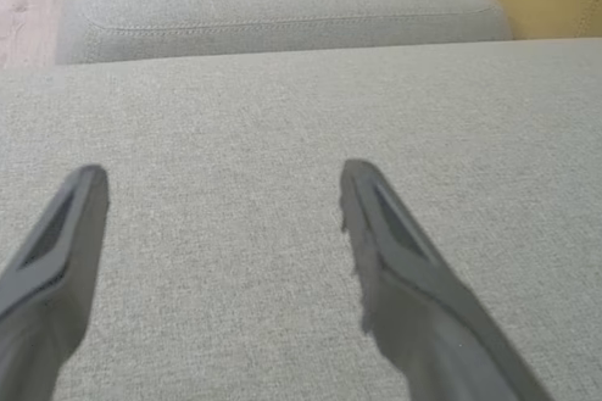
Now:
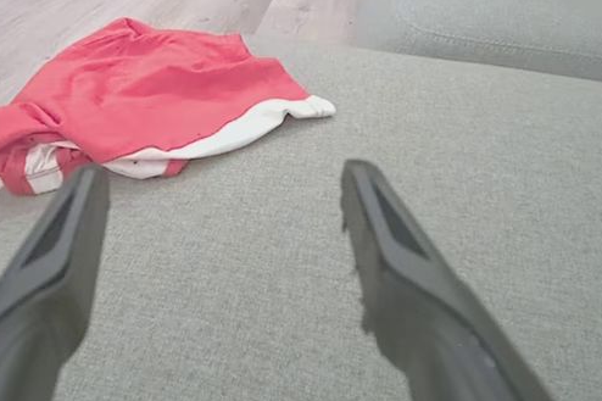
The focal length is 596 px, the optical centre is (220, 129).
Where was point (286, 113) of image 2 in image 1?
out of view
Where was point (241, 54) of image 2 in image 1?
out of view
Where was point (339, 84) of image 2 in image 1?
out of view
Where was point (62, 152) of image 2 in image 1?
out of view
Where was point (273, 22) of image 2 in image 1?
out of view
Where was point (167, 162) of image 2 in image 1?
out of view
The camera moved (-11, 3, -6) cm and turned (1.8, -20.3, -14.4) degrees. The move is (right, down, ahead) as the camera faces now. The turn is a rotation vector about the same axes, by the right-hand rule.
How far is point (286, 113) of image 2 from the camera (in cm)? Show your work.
Same point in image 1: out of view, so can't triangulate
Depth ≈ 44.2 cm
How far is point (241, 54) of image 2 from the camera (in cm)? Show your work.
Same point in image 1: out of view, so can't triangulate
Depth ≈ 50.8 cm
